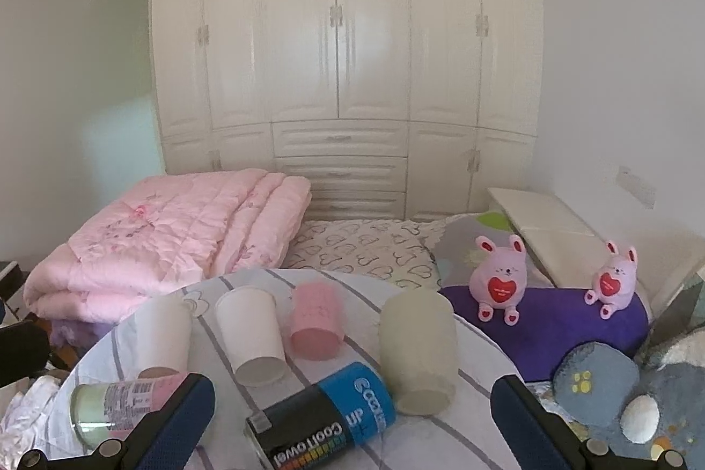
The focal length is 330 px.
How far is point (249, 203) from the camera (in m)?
1.223
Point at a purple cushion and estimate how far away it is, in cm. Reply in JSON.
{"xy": [558, 322], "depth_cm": 59.9}
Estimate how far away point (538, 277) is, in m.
0.905
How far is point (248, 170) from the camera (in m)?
1.470
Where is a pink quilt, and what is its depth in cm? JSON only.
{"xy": [173, 232], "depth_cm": 97.7}
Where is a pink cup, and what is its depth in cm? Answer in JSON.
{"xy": [316, 317], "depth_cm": 32.6}
